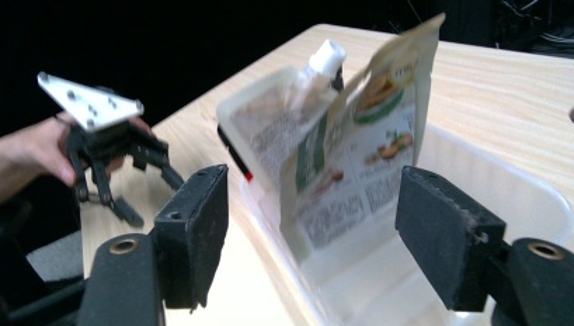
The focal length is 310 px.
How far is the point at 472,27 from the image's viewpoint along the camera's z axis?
1261 mm

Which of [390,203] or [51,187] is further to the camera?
[51,187]

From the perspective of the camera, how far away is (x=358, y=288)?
0.248 meters

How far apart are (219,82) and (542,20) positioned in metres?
1.346

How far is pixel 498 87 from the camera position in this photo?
0.368 metres

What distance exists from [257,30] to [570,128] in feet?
3.673

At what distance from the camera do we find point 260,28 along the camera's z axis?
1223 millimetres

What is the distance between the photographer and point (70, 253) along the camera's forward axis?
1374mm

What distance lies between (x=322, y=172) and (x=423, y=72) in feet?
0.292

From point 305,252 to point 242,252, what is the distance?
114 mm

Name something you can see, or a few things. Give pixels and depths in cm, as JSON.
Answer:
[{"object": "green-and-white pouch", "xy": [365, 142], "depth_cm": 20.0}]

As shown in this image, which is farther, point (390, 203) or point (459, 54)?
point (459, 54)

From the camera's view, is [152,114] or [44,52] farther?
[152,114]

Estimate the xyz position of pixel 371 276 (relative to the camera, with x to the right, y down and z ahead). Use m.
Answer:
(0.069, 0.093, 0.251)

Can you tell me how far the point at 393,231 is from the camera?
0.267m

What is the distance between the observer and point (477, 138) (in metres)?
0.326

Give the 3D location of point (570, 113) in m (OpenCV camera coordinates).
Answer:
(0.282, -0.050, 0.306)

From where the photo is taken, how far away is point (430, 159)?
0.802ft
